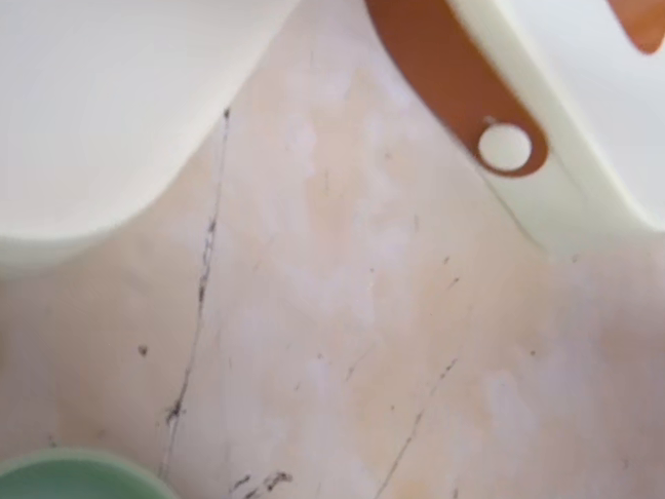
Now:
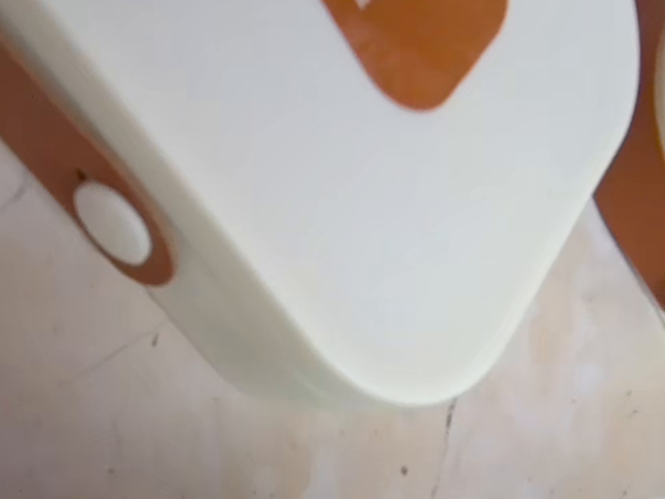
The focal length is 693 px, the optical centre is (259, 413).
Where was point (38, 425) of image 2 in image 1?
out of view
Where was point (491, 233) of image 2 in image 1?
[138, 41]
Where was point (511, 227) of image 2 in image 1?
[171, 35]
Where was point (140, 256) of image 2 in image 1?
out of view
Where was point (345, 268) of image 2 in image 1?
out of view
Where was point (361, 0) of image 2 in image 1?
out of view
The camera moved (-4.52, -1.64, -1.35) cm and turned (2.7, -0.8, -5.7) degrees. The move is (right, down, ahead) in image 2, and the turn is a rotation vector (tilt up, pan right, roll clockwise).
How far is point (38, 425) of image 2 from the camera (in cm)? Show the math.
Same point in image 1: out of view, so can't triangulate
Depth by eye ~ 9.4 cm
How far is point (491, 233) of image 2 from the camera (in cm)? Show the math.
Same point in image 1: (138, 41)
Lens distortion: small, but non-square pixels can throw off triangulation
Depth by eye ~ 10.5 cm
